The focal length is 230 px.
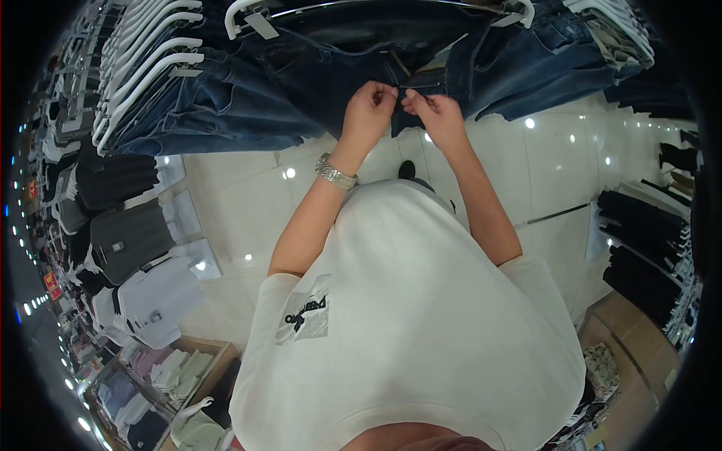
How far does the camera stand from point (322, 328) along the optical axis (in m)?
0.217

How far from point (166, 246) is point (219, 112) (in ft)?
5.073

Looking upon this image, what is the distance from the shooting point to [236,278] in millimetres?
1786

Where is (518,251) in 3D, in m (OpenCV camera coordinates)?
(0.294, 0.055, 0.352)

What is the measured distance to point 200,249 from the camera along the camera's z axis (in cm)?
173.3

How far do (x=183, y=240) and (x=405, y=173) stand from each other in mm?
2094

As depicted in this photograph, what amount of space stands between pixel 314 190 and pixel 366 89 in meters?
0.183

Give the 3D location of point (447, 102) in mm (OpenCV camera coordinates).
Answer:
(128, -174, 286)

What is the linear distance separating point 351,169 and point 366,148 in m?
0.039

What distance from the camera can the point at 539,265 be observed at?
301mm

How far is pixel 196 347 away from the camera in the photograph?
195.9cm

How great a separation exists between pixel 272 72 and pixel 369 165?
4.191ft

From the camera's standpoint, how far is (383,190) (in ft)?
1.298

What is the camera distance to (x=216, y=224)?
66.95 inches

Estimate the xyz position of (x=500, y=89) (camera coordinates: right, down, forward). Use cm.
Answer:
(41.7, -39.4, 50.6)

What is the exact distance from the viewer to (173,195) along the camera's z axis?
1.592 m

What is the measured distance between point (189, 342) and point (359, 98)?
9.847 ft

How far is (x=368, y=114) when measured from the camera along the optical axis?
31.7 cm
